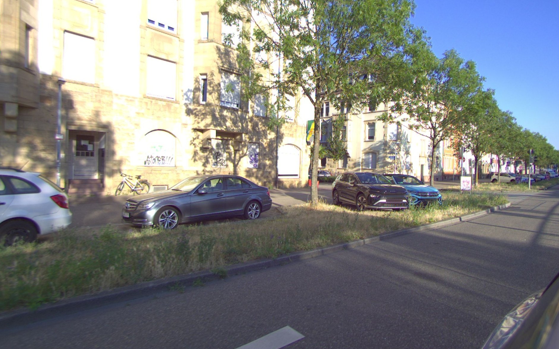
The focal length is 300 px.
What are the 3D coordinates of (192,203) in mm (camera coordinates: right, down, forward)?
(-2312, 730, 7840)

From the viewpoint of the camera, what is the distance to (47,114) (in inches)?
485

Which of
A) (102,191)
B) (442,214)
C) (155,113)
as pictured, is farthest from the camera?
(155,113)

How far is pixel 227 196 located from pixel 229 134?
10.7 m

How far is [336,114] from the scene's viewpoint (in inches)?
1588

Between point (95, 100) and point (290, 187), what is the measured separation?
45.3 feet

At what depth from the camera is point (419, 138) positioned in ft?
131

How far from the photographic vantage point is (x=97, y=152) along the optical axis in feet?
48.9

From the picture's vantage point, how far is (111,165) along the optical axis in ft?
46.3

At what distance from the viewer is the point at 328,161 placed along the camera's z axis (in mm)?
42482

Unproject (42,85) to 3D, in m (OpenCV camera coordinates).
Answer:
(-9.89, -3.56, 12.18)

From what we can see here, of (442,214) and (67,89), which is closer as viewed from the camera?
(442,214)

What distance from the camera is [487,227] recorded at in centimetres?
820

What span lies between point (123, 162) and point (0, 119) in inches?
184

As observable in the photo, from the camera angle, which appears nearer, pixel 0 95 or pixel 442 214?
pixel 442 214

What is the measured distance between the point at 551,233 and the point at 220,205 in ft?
28.5

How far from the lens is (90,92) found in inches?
527

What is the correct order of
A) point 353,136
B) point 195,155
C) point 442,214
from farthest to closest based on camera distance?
point 353,136
point 195,155
point 442,214

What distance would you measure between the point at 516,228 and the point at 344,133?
32.7m

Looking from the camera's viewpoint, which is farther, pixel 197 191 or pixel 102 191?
pixel 102 191

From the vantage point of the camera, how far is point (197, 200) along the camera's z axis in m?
7.96

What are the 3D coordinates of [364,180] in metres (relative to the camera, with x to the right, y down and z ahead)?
(4.19, 0.30, 14.63)

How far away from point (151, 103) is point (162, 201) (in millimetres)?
9752
